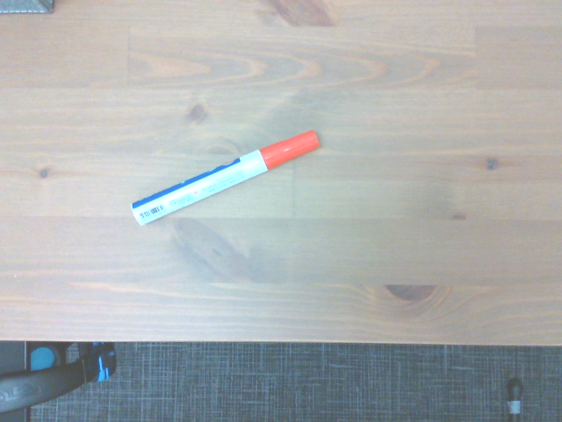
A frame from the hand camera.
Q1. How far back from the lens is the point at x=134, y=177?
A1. Approx. 38.4 cm.

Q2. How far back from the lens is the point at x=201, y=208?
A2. Approx. 38.2 cm.

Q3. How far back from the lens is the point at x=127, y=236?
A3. Approx. 38.3 cm.

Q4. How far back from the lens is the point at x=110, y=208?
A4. Approx. 38.4 cm.

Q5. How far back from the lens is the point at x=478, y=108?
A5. Approx. 38.2 cm.

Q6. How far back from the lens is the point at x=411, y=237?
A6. Approx. 37.9 cm.

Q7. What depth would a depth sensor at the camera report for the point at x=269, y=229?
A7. Approx. 38.1 cm.

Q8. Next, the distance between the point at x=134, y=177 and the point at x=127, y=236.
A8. Approx. 4.3 cm.

